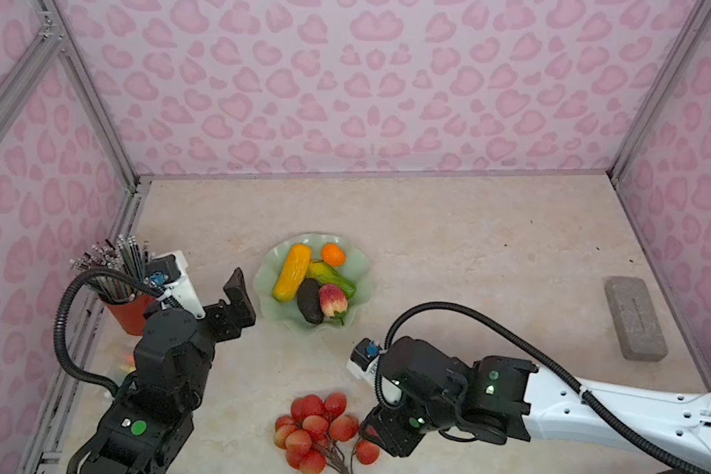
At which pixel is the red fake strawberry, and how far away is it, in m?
(332, 299), 0.937 m
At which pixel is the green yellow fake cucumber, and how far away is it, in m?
(323, 275), 1.001 m
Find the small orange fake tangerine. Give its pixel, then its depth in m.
(332, 253), 1.014 m
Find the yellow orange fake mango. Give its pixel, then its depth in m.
(297, 265), 0.997 m
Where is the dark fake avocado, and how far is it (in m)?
(308, 291), 0.985 m
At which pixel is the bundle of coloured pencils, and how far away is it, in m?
(127, 253), 0.924 m
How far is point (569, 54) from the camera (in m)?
1.035
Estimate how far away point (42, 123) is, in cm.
94.6
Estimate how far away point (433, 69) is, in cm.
106.2
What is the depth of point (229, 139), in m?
1.189
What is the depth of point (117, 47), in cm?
100.9
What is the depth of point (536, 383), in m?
0.534
